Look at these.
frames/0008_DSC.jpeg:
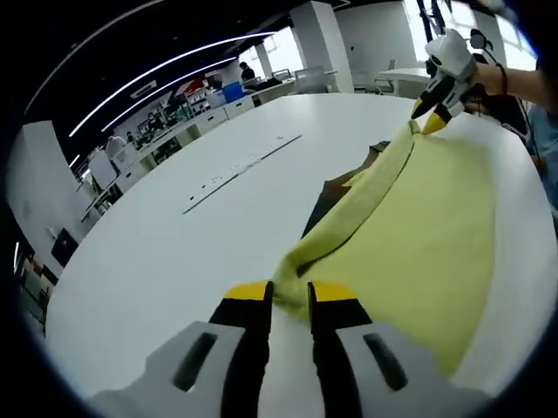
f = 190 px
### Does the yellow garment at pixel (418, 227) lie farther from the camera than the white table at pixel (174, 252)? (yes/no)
No

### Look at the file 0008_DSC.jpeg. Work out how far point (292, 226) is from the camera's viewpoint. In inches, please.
Approximately 7.8 in

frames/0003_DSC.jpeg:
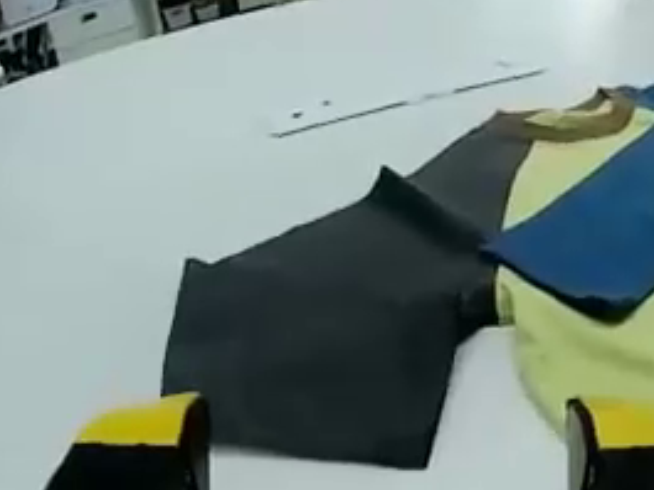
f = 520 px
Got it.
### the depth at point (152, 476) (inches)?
Approximately 3.3 in

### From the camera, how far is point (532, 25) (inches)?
Approximately 24.7 in

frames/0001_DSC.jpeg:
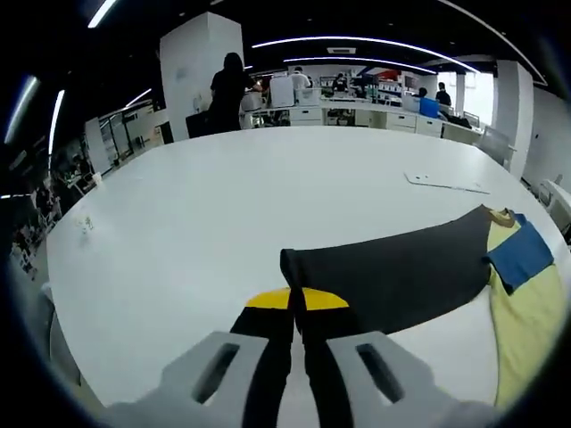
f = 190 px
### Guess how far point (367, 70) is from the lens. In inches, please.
Approximately 188.2 in

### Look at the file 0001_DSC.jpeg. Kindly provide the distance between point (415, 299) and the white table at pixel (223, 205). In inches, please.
Approximately 13.9 in

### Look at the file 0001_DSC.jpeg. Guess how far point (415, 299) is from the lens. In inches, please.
Approximately 6.3 in

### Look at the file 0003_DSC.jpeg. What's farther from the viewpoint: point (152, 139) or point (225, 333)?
Point (152, 139)

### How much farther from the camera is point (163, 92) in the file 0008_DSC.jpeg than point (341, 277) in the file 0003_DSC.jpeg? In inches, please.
161.1 in

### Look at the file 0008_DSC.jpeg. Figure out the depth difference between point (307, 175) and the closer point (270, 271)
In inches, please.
Approximately 3.9 in

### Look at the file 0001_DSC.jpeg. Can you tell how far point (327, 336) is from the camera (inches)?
Approximately 2.5 in

